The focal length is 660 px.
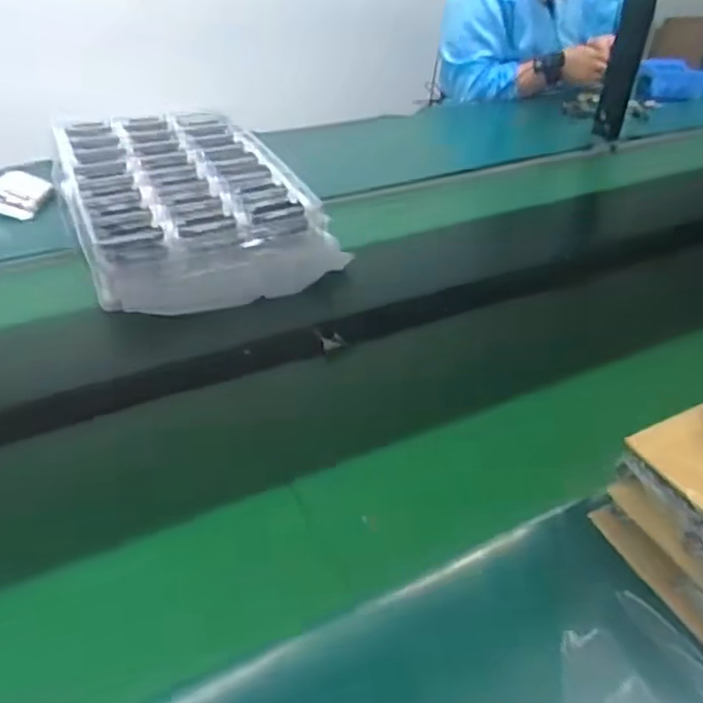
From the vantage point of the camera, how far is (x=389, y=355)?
0.956 meters

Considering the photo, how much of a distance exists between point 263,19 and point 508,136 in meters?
0.746

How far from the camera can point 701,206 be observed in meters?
1.188

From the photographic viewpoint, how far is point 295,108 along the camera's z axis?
1847mm

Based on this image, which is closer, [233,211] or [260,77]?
[233,211]

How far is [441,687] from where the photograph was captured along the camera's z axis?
0.434 metres

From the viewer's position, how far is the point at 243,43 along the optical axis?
1790 mm

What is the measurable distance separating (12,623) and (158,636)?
113 millimetres

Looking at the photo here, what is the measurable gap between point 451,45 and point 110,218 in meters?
0.969

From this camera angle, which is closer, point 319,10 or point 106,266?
point 106,266

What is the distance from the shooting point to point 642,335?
3.904 feet

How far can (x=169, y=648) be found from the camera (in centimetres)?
52.1

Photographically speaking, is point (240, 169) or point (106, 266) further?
point (240, 169)

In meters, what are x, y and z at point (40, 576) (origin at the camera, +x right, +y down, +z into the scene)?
(-0.251, 0.181, 0.533)

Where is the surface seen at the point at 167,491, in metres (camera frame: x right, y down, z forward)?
(-0.155, 0.118, 0.559)

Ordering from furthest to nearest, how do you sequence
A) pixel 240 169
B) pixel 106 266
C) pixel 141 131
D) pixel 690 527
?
pixel 141 131
pixel 240 169
pixel 106 266
pixel 690 527

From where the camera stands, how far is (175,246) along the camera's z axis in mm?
806

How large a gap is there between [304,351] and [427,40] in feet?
4.181

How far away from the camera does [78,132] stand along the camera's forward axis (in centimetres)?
106.1

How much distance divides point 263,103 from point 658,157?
1.060 metres

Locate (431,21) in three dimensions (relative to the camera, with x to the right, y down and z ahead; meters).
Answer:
(0.205, -0.838, 1.685)

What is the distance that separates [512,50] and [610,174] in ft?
1.304

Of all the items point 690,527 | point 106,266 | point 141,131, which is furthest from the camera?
point 141,131
